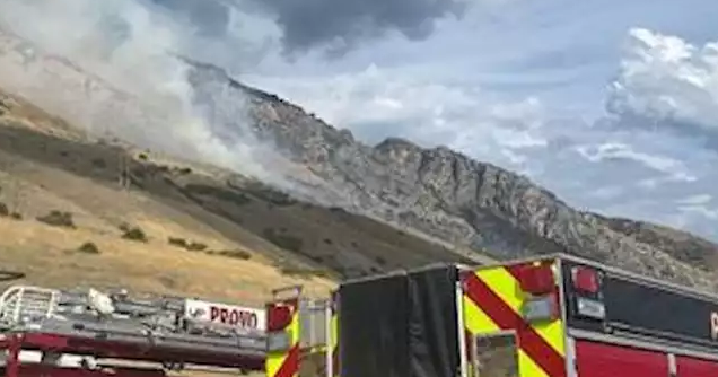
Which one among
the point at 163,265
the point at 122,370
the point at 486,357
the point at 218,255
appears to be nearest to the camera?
the point at 486,357

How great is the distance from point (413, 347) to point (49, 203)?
59.3 meters

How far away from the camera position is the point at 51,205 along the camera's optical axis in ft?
210

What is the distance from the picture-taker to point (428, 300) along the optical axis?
7.48 m

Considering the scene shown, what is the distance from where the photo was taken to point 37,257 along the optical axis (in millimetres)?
45795

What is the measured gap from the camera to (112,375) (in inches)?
404

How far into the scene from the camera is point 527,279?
23.4 feet

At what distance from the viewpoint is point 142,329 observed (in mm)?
10755

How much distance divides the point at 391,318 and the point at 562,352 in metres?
1.22

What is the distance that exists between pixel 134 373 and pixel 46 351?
1111mm

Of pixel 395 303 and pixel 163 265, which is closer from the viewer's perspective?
pixel 395 303

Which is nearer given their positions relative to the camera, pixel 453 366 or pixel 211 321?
pixel 453 366

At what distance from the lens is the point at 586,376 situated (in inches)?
275

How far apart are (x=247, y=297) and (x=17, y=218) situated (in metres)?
13.5

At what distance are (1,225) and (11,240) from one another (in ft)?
11.8

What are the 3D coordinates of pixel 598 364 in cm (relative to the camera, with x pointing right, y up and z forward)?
(141, -104, 712)

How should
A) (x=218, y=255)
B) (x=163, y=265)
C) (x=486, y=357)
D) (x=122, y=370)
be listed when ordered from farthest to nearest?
(x=218, y=255), (x=163, y=265), (x=122, y=370), (x=486, y=357)

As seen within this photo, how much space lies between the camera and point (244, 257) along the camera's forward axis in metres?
66.0

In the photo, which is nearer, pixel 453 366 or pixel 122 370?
pixel 453 366

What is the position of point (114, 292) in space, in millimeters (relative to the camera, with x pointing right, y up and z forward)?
(-2251, -961, 11021)

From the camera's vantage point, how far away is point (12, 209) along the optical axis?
5913 cm

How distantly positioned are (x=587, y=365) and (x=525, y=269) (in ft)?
2.17

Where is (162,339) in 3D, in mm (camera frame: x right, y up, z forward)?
(-1790, -1369, 10864)
